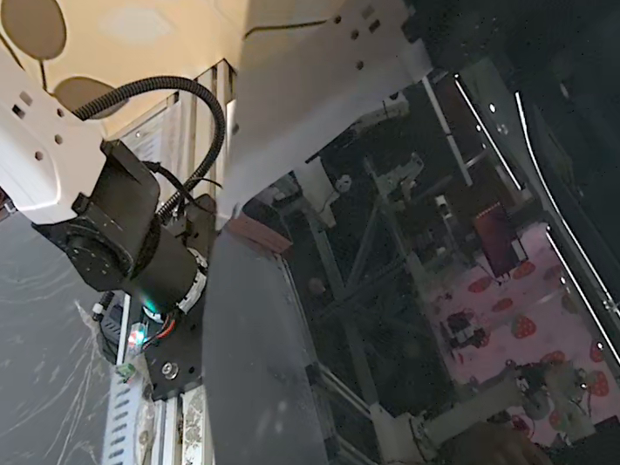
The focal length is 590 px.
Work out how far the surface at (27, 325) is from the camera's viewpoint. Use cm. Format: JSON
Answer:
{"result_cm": 64.9}
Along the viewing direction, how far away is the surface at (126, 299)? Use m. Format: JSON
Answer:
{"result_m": 0.517}
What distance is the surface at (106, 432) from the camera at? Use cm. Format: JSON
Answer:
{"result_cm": 48.5}
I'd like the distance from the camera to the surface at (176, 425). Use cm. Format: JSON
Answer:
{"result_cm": 45.2}
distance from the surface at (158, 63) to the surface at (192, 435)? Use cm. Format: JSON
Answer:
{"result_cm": 45.8}
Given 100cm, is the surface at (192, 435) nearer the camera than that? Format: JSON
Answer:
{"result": true}
